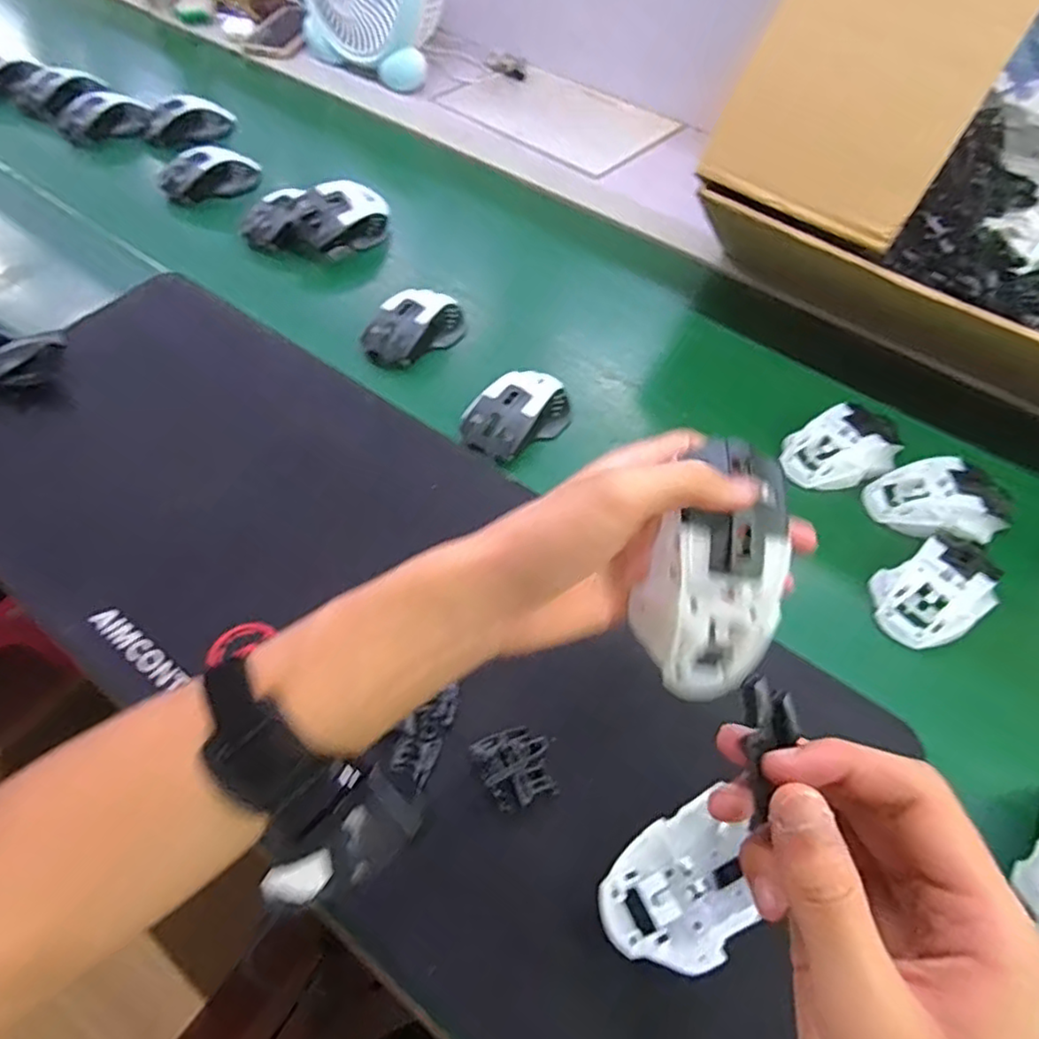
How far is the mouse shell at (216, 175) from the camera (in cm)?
79.4
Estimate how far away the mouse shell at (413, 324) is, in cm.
63.6
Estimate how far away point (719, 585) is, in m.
0.280
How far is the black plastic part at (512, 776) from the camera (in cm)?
40.6
